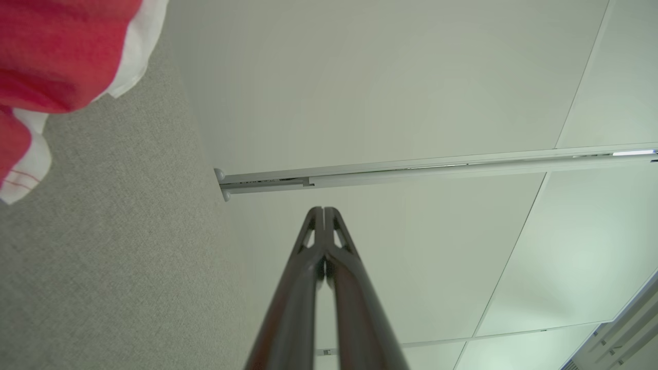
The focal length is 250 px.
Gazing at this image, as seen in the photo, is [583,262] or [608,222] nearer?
[608,222]

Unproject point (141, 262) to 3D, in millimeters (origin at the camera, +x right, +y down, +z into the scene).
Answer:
(-152, 54, 199)

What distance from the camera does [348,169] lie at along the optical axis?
758 millimetres

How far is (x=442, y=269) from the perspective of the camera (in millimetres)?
1016

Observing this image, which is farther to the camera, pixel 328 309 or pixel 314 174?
pixel 328 309

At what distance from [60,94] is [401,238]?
2.993 ft

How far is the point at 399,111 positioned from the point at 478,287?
2.930ft

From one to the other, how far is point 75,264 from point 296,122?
0.58m

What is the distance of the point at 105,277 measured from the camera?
0.535 feet

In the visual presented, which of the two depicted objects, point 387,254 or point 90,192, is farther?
point 387,254

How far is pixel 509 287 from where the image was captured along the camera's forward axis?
1.11 metres

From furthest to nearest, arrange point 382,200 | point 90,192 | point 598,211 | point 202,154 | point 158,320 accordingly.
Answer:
point 598,211, point 382,200, point 202,154, point 158,320, point 90,192

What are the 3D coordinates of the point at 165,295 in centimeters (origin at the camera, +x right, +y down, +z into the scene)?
(-14.7, 8.9, 22.2)

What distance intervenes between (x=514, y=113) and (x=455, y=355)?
1.36 m

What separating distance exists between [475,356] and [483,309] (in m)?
0.48

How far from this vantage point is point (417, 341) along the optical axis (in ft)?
4.22

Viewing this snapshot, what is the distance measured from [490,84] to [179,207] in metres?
0.77

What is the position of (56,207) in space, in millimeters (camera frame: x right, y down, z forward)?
(-156, 7, 137)

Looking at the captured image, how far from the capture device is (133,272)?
7.42 inches

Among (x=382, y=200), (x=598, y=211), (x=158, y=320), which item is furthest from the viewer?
(x=598, y=211)

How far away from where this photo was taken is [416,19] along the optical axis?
0.57 m

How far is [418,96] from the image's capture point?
661mm

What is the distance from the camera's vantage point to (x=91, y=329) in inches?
5.87
